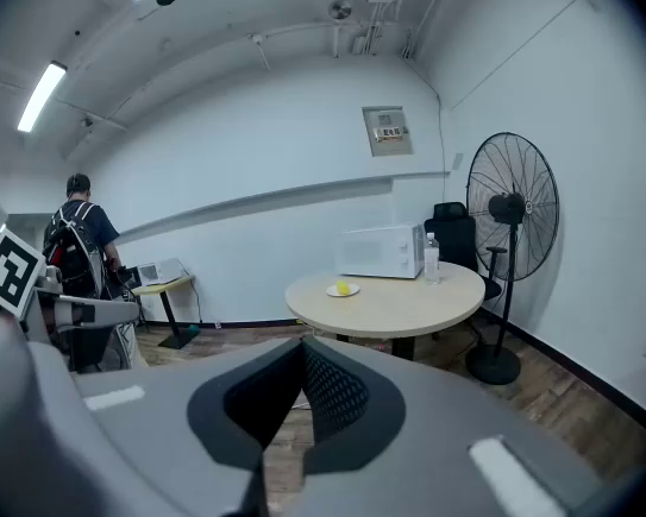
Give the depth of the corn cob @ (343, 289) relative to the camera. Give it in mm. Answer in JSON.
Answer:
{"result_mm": 760}
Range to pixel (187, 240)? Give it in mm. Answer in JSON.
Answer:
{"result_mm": 1827}
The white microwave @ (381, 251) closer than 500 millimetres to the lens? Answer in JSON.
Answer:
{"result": false}
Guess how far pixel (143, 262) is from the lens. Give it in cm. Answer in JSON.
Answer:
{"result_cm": 186.8}
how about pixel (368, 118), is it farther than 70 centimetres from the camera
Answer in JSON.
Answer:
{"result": true}
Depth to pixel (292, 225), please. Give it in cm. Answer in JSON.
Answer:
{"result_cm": 180.8}
